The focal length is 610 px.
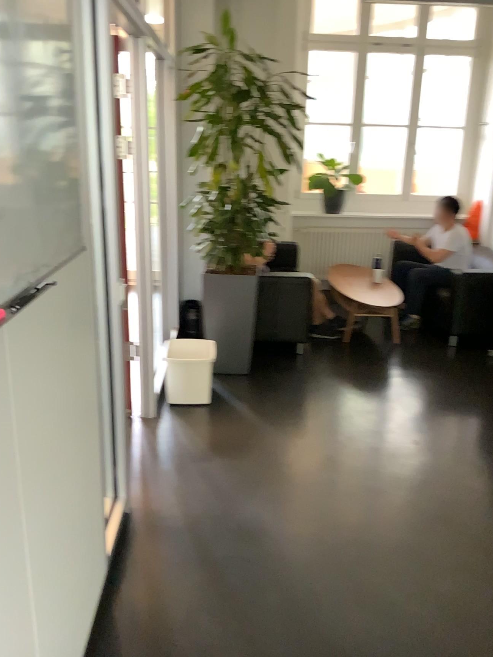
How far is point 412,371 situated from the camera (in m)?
4.55

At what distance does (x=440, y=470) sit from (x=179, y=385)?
1.62 m

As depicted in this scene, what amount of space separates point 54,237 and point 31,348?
0.86 feet

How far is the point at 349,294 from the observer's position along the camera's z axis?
4806 mm

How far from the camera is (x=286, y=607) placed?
85.8 inches

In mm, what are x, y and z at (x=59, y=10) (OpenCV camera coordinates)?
(-402, -684, 1308)

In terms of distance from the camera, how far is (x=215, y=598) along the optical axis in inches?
87.1

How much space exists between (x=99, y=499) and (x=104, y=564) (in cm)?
22

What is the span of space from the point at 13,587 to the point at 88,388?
739mm

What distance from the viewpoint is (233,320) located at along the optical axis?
4.27 metres

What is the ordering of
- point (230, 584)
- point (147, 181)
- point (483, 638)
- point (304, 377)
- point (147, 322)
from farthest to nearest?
point (304, 377), point (147, 322), point (147, 181), point (230, 584), point (483, 638)

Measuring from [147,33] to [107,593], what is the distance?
258cm

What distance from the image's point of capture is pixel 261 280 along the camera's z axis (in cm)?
460

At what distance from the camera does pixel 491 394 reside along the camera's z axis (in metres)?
4.18

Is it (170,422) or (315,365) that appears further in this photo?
(315,365)

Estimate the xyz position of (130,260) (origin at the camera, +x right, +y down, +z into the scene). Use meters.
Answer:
(-0.62, -0.36, 3.23)

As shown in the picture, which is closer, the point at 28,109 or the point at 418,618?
the point at 28,109

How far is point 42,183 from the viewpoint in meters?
1.33

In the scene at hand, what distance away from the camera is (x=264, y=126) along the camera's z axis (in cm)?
383

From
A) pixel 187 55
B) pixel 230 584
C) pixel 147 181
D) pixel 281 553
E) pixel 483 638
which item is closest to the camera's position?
pixel 483 638

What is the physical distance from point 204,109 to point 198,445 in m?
2.13

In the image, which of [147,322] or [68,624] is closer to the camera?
[68,624]

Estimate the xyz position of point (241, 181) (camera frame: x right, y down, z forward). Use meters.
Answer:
(-0.03, -0.99, 4.06)
